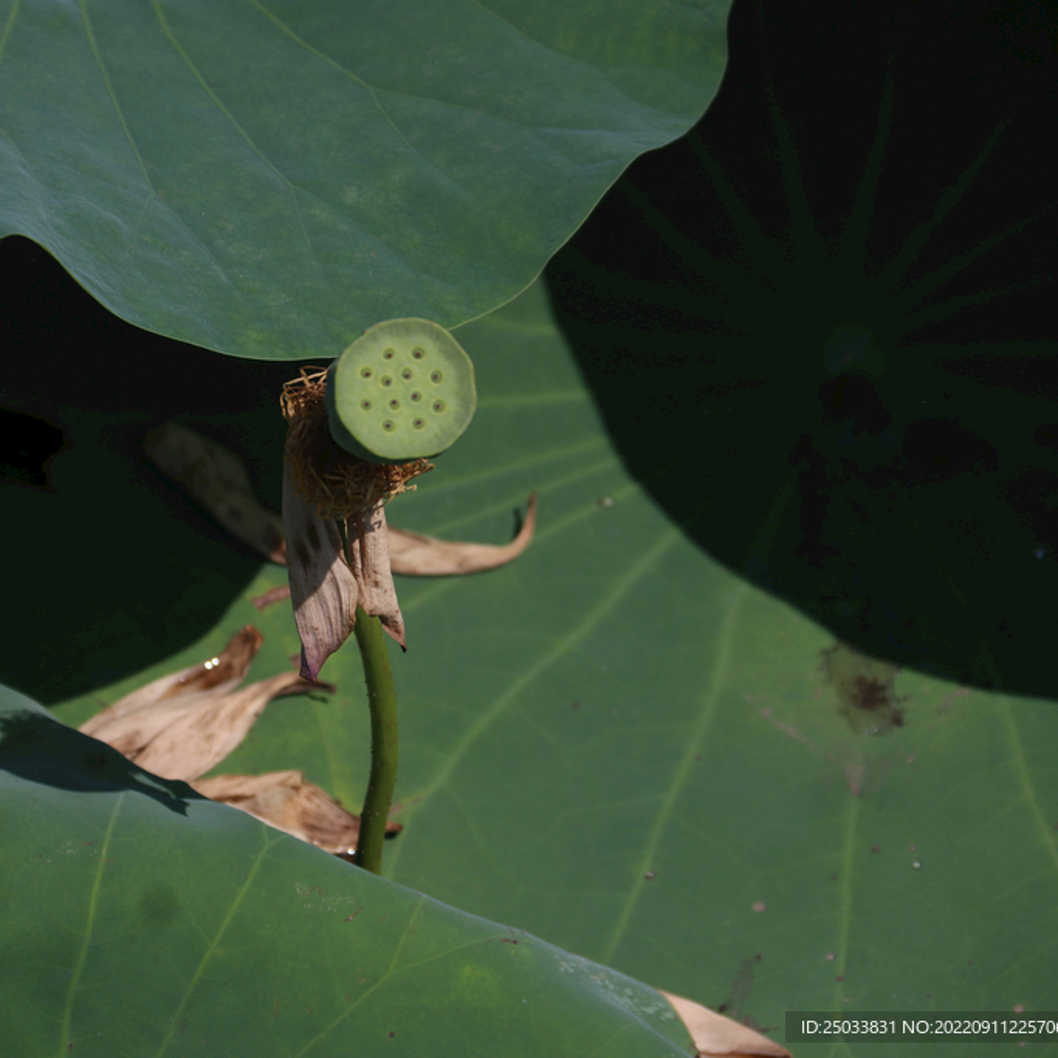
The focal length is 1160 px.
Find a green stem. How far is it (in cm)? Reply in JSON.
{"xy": [377, 739], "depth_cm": 38.2}
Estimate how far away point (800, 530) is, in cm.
55.8
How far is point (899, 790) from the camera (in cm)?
52.8
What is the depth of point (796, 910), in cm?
51.4
